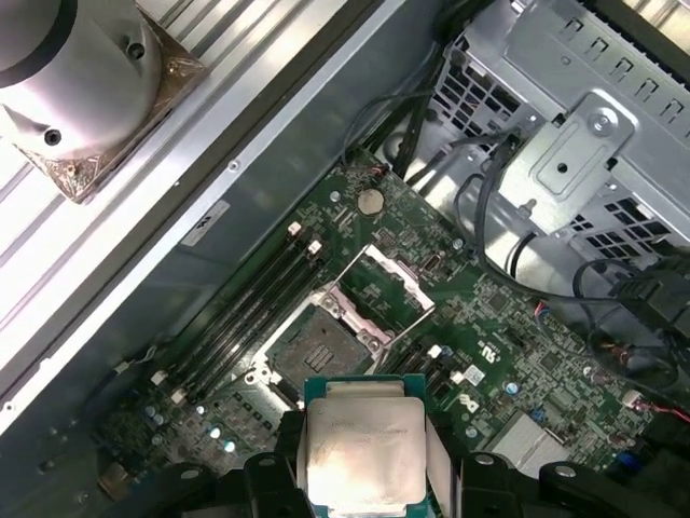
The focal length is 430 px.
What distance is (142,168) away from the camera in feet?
1.189

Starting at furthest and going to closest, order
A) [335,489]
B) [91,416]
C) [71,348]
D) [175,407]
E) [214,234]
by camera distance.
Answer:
[175,407] > [91,416] > [214,234] > [71,348] > [335,489]

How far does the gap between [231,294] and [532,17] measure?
272 mm

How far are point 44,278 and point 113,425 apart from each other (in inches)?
5.46

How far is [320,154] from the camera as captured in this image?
29.1cm

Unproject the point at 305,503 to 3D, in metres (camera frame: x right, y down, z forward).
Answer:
(-0.008, 0.052, 0.092)

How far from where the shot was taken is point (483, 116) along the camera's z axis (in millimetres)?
298

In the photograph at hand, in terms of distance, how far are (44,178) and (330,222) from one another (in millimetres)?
252

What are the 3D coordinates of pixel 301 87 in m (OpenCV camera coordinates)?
(-0.018, -0.076, 0.185)

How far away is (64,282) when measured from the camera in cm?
35.6

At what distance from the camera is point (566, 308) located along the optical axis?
1.089 feet

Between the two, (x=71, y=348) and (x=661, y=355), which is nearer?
(x=71, y=348)

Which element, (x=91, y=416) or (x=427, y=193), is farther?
(x=427, y=193)

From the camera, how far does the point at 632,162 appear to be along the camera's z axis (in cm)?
24.8

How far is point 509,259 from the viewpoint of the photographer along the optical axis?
33.8cm

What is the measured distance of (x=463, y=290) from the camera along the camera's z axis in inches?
12.78

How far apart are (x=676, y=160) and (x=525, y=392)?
0.181m

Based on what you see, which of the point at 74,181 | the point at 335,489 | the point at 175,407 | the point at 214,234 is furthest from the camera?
the point at 74,181

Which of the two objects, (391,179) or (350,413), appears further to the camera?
(391,179)

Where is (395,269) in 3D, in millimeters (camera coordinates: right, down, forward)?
(40, 4, 322)

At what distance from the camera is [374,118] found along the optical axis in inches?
12.95

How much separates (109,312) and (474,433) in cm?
26.1

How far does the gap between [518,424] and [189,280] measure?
0.819 feet
